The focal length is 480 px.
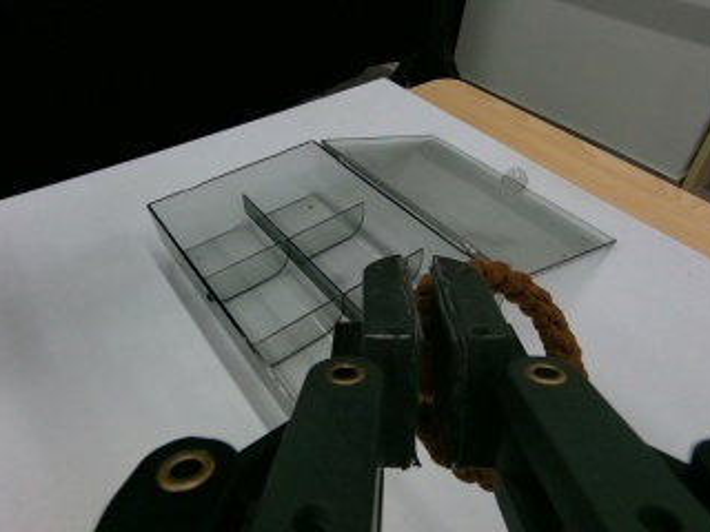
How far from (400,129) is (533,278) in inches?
8.08

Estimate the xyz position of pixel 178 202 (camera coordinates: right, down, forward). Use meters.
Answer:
(-0.110, -0.040, 0.307)

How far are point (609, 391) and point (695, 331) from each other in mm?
73

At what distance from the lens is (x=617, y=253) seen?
12.31 inches

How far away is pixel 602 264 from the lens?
1.008ft

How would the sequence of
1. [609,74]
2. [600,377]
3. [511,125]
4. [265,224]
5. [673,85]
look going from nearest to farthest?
[600,377]
[265,224]
[511,125]
[673,85]
[609,74]

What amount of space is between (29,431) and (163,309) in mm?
89

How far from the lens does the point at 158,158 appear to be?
41.9 centimetres

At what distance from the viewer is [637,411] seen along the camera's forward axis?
0.769 ft

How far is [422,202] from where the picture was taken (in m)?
0.356

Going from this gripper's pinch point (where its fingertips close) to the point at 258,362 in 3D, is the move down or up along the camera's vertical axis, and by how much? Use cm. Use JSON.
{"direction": "down", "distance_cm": 3.7}

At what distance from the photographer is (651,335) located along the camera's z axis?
10.48 inches

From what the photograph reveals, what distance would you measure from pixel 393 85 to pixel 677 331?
0.358 meters

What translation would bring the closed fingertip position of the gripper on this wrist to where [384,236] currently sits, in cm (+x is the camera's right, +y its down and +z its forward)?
(0.6, -2.6, 20.6)

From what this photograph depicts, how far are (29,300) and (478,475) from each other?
31.6cm

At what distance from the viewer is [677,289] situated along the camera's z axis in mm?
289

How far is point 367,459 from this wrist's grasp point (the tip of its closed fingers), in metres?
0.061

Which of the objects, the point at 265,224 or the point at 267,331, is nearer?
the point at 267,331

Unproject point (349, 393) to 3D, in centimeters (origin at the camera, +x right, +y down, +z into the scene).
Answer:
(-0.1, 1.7, 6.6)

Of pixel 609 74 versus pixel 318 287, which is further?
pixel 609 74

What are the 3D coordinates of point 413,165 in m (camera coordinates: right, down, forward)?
(0.048, -0.082, 0.389)

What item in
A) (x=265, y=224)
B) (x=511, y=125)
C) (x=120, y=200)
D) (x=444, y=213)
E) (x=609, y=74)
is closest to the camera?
(x=265, y=224)

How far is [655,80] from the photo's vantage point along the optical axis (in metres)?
1.197

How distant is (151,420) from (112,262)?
0.429 ft

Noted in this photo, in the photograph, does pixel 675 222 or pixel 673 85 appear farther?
pixel 673 85

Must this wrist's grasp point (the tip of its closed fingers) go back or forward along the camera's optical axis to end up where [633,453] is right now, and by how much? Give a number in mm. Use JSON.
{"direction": "back", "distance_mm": 60}

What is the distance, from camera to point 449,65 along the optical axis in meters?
1.427
